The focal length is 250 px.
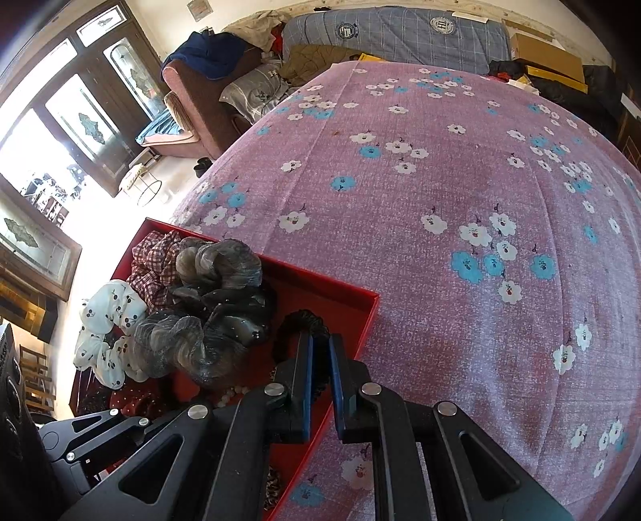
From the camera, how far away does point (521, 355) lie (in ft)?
0.380

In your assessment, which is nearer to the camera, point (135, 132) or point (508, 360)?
point (508, 360)

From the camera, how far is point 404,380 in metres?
0.133

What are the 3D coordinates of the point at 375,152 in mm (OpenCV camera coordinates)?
(60, -126, 223)

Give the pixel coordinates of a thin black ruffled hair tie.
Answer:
(301,318)

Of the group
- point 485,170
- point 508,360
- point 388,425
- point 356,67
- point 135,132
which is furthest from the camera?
point 135,132

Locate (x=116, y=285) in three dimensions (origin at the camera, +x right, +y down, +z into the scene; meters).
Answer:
(-0.157, 0.007, 0.146)

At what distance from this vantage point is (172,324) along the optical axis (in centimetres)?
12.7

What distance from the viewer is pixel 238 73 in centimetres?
115.3

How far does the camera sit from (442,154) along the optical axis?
20.4 centimetres

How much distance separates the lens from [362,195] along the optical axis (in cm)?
20.1

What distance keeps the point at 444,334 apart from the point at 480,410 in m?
0.058

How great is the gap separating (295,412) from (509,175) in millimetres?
268

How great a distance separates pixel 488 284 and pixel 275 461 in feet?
0.611

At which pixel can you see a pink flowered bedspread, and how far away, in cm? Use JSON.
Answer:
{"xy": [440, 180], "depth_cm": 19.0}

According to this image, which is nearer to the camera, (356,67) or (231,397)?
(231,397)

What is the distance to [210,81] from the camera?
1.061m

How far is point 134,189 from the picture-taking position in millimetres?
1764

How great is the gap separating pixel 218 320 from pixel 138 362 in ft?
0.222
